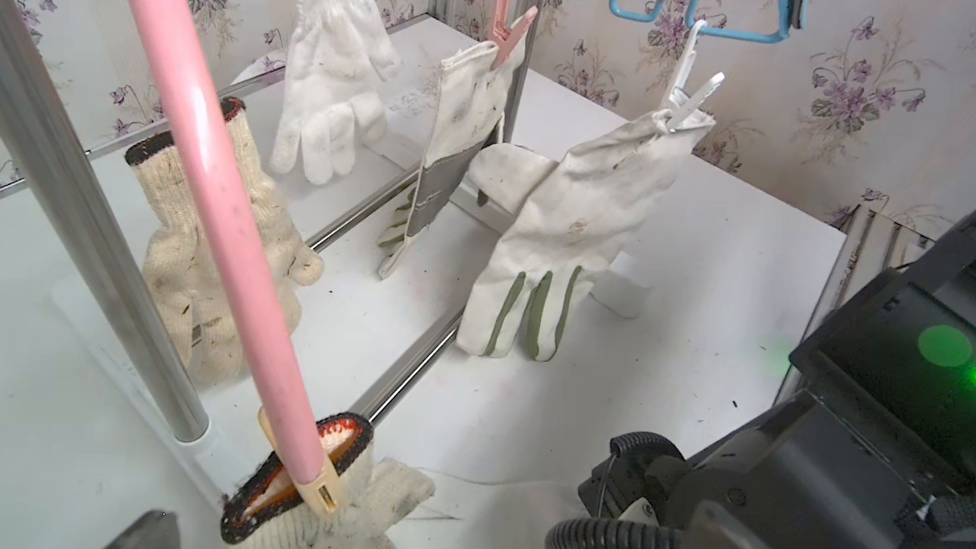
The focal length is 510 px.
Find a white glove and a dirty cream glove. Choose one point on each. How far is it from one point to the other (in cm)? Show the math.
White glove: at (582, 204), depth ≈ 40.7 cm
Dirty cream glove: at (470, 83), depth ≈ 38.5 cm
Offset across the image ≈ 12.3 cm
Depth offset = 40.7 - 38.5 = 2.2 cm
Straight-line distance = sqrt(offset across the image^2 + depth offset^2) = sqrt(12.3^2 + 2.2^2) = 12.5 cm
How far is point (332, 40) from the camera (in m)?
0.45
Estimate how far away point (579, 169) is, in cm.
38.2
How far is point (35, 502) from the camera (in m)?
0.36
